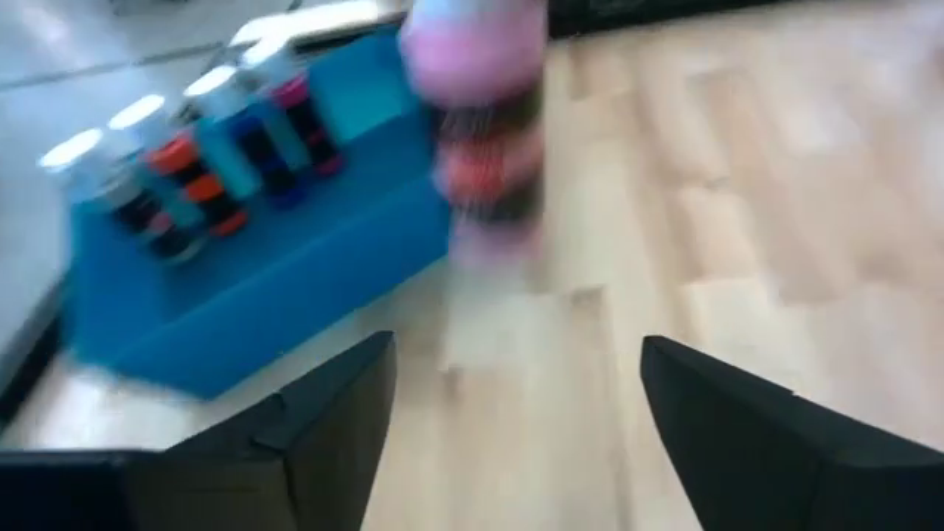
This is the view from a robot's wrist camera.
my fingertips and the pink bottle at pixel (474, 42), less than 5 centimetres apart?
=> no
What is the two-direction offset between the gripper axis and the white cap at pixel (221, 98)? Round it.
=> The alignment correction needed for the white cap at pixel (221, 98) in the gripper's own frame is 17 centimetres to the left and 6 centimetres up.
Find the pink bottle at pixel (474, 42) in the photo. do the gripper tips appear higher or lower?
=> In the photo, the gripper tips appear lower than the pink bottle at pixel (474, 42).
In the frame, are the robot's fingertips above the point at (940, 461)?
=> Yes.
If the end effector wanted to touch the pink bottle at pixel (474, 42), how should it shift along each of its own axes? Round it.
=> The gripper should go 1 centimetre to the left, 7 centimetres up and 1 centimetre forward.
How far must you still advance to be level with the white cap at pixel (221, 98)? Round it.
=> About 22 centimetres, forward only.
